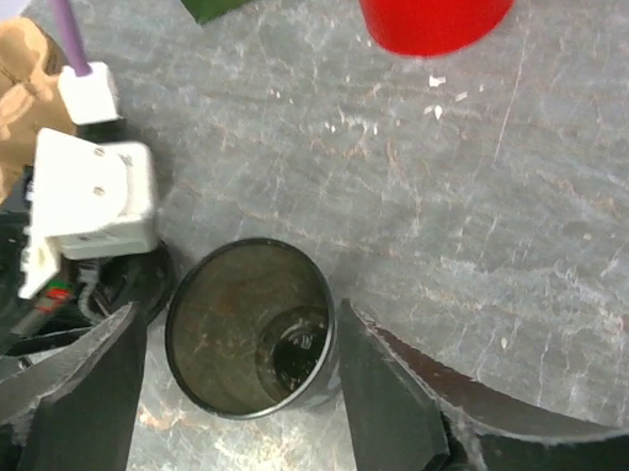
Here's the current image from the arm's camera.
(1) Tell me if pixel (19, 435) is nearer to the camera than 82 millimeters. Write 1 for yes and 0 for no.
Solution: 1
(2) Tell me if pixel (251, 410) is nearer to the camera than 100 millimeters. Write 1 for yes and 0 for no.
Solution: 0
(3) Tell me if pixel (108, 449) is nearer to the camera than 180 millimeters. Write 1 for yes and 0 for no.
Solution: 1
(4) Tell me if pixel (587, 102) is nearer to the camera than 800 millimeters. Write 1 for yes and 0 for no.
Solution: 1
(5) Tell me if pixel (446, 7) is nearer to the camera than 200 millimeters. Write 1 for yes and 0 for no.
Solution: 0
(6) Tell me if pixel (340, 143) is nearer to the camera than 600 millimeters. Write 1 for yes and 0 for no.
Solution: 1
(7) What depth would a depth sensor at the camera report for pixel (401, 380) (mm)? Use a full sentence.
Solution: Relative to the camera, pixel (401, 380) sits at a depth of 92 millimeters.
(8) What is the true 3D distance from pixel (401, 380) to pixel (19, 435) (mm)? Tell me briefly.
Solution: Pixel (401, 380) and pixel (19, 435) are 60 millimeters apart.
